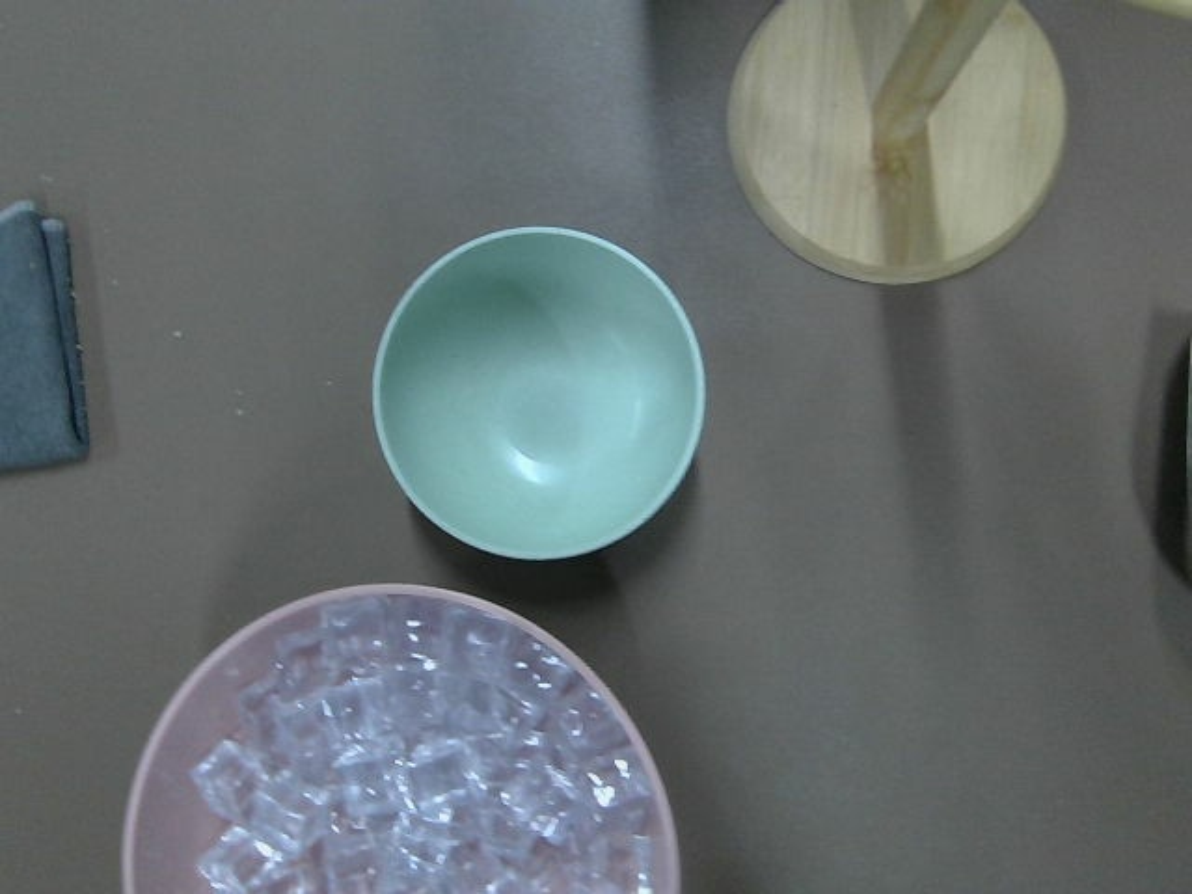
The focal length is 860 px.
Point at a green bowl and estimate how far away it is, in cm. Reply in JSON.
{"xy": [541, 367], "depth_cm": 40.2}
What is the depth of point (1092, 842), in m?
0.37
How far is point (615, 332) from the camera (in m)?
0.39
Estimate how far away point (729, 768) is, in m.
0.39
